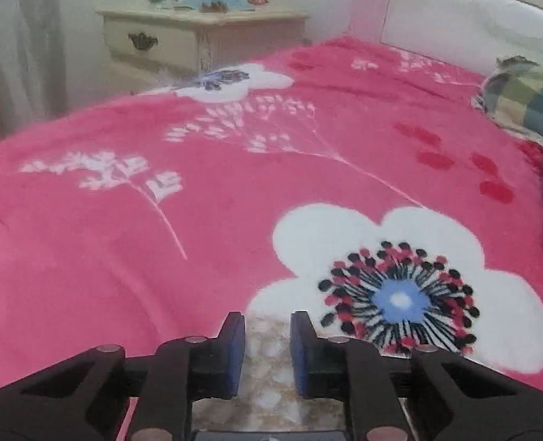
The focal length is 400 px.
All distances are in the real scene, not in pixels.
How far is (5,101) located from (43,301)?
1.084 m

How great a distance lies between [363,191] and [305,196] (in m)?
0.059

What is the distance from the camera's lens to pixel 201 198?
0.348m

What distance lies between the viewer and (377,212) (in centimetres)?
35.3

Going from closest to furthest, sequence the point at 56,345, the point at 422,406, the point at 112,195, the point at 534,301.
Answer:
the point at 422,406 < the point at 56,345 < the point at 534,301 < the point at 112,195

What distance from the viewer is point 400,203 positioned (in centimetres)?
36.6

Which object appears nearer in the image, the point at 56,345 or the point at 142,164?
the point at 56,345

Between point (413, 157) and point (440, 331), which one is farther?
point (413, 157)

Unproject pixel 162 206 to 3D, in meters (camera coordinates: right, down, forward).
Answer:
(-0.092, -0.012, 0.333)

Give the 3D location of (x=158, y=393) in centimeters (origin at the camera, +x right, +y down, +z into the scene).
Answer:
(-2.0, 3.1, 6.6)

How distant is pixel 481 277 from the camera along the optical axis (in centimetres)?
28.6

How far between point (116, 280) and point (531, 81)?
651mm

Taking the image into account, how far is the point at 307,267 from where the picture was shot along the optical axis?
11.40 inches

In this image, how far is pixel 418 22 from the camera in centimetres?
78.1

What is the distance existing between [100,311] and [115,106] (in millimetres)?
353

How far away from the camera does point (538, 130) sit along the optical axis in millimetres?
492

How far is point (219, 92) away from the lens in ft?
1.812

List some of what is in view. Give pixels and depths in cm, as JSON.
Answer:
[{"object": "nightstand", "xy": [198, 34], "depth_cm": 84.2}, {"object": "plaid pillow", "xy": [538, 94], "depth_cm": 51.1}]
